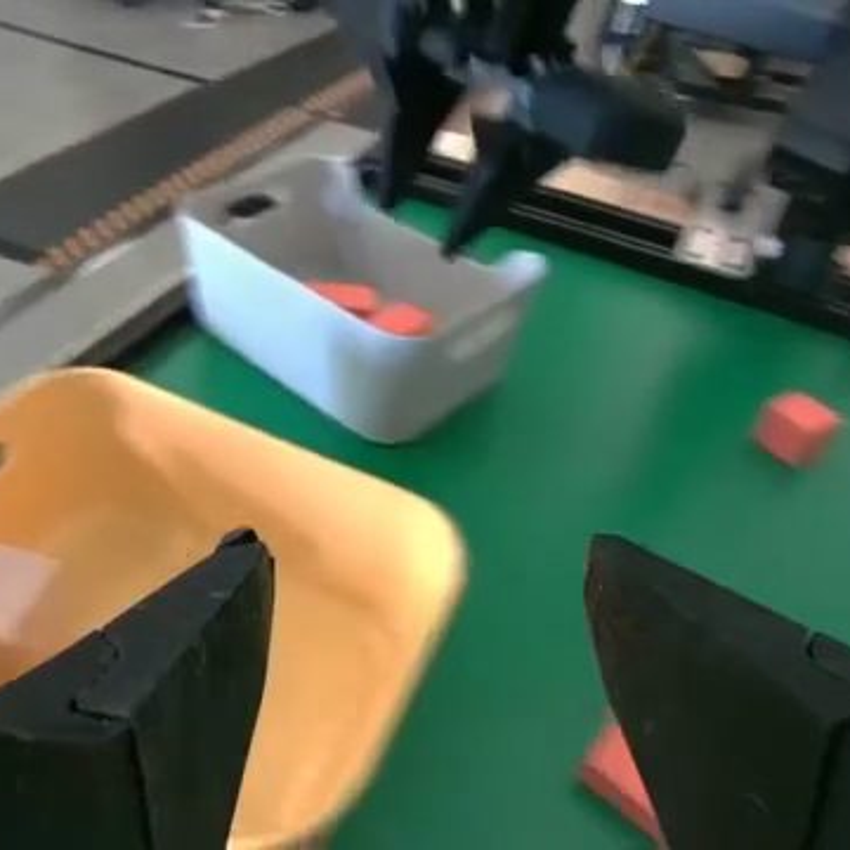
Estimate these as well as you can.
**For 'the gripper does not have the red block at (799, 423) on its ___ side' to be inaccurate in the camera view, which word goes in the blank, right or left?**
right

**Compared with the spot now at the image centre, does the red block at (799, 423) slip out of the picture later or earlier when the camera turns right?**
later

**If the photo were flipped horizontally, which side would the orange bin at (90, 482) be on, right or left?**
right

